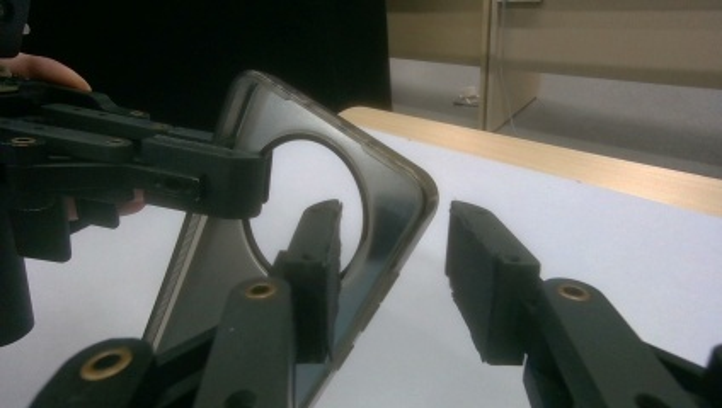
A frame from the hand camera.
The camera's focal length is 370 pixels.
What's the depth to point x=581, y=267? 10.4 inches
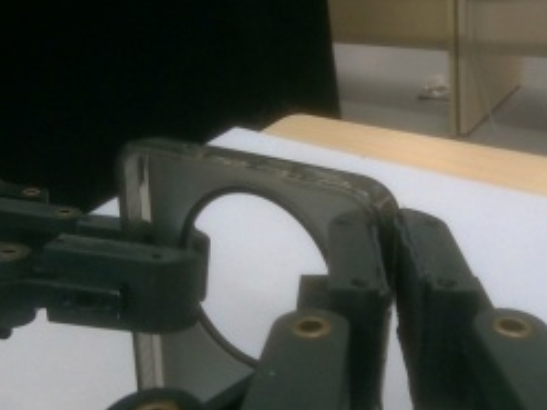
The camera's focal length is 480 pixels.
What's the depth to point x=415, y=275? 3.2 inches
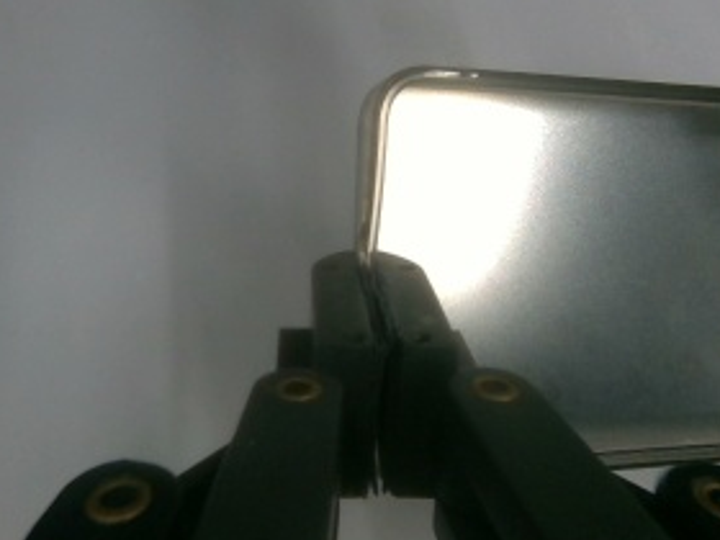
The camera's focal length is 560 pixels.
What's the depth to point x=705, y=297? 4.5 inches
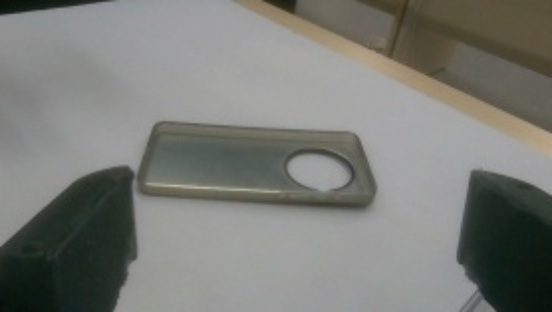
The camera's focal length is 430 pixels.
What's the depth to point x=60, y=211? 2.9 inches
